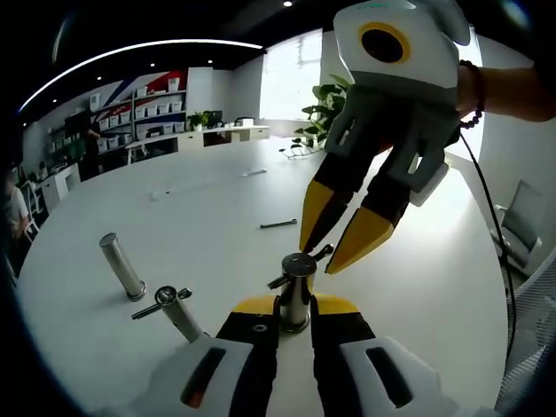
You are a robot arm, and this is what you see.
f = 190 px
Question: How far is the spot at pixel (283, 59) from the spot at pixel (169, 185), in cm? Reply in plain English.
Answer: The spot at pixel (283, 59) and the spot at pixel (169, 185) are 430 cm apart.

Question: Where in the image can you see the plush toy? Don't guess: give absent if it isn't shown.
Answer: absent

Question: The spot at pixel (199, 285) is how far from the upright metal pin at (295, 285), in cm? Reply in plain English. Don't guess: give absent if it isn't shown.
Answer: A straight line from the upright metal pin at (295, 285) to the spot at pixel (199, 285) would be 11 cm long.

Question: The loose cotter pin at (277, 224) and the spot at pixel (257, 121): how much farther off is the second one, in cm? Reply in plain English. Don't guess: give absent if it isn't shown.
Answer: Measured from the camera, the spot at pixel (257, 121) sits behind the loose cotter pin at (277, 224) by 409 cm.

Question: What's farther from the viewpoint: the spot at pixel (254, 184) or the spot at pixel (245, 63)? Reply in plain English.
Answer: Checking the spot at pixel (254, 184) against the spot at pixel (245, 63), the farther from the camera turns out to be the spot at pixel (245, 63).

